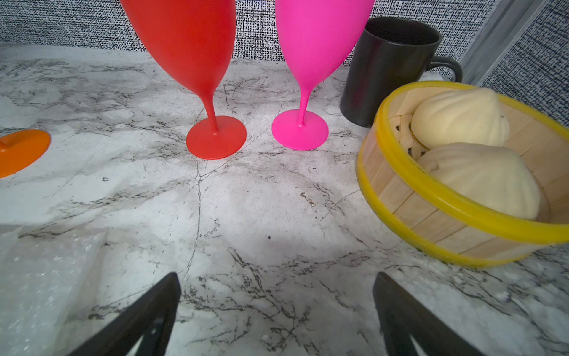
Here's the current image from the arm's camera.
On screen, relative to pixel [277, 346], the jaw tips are higher.
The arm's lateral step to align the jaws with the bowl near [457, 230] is 12.6 centimetres right.
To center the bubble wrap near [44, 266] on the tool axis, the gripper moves 19.2 centimetres left and 4.9 centimetres down.
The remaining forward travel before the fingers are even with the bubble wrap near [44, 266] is 5.0 centimetres.
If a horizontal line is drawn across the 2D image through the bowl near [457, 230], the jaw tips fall below it.
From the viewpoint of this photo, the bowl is 14.0 centimetres away.
